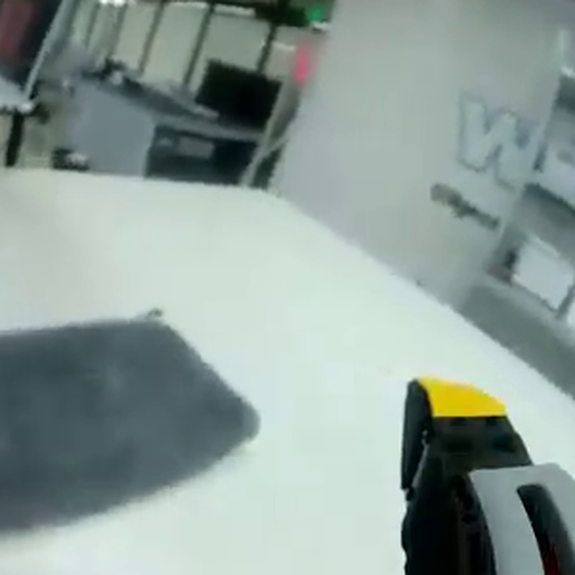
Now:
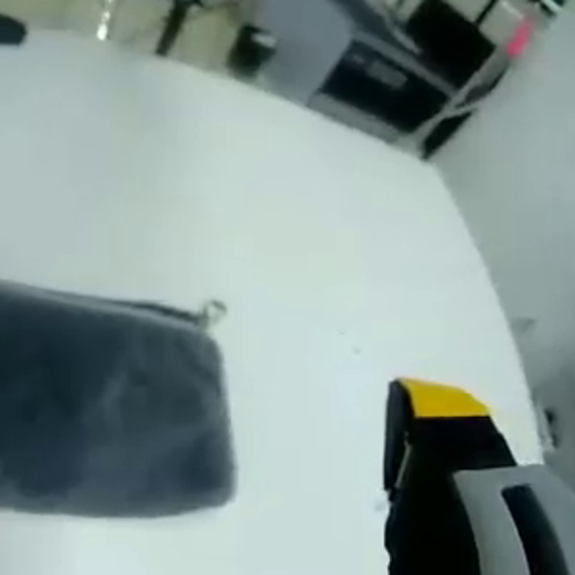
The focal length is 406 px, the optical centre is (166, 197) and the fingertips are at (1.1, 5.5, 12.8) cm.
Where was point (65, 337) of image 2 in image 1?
[54, 356]
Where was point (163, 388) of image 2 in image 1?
[152, 364]
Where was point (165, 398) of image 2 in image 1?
[159, 369]
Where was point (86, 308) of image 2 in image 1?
[62, 328]
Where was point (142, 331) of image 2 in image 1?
[114, 331]
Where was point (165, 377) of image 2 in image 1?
[148, 356]
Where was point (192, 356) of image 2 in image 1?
[162, 338]
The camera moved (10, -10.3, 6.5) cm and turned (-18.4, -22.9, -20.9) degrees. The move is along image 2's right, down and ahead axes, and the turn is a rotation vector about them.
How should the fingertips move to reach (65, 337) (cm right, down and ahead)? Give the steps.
Same point in image 1: (54, 356)
Lens distortion: large, but it has little effect on this depth
Corrected for the turn = (54, 356) rotated by (18.4, 22.9, 20.9) degrees = (197, 199)
Parallax in y = 199 - 337 = -138 px
Pixels from centre = 199 - 197 = 2 px
Depth = (focal length * move down - pixels from centre * move ahead) / parallax = (406 * (-10.3) - 2 * 6.5) / (-138) = (-4181.8 - 13) / (-138) = -4194.8 / (-138) = 30.4 cm
Right of the camera ~ -8.0 cm
Down from the camera ~ 11.2 cm
Offset = (right, down, depth) - fingertips = (-8.0, 11.2, 30.4) - (1.1, 5.5, 12.8) = (-9.1, 5.7, 17.6) cm
Would closing now pinch that exact spot? no
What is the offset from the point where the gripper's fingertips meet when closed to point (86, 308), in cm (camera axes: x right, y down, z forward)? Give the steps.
Same point in image 1: (62, 328)
Lens distortion: small
Corrected for the turn = (62, 328) rotated by (18.4, 22.9, 20.9) degrees = (212, 179)
Parallax in y = 179 - 308 = -129 px
Pixels from centre = 179 - 197 = -18 px
Depth = (focal length * move down - pixels from centre * move ahead) / parallax = (406 * (-10.3) - (-18) * 6.5) / (-129) = (-4181.8 - (-117)) / (-129) = -4064.8 / (-129) = 31.5 cm
Right of the camera ~ -6.4 cm
Down from the camera ~ 9.0 cm
Offset = (right, down, depth) - fingertips = (-6.4, 9.0, 31.5) - (1.1, 5.5, 12.8) = (-7.5, 3.5, 18.7) cm
Would closing now pinch that exact spot? no
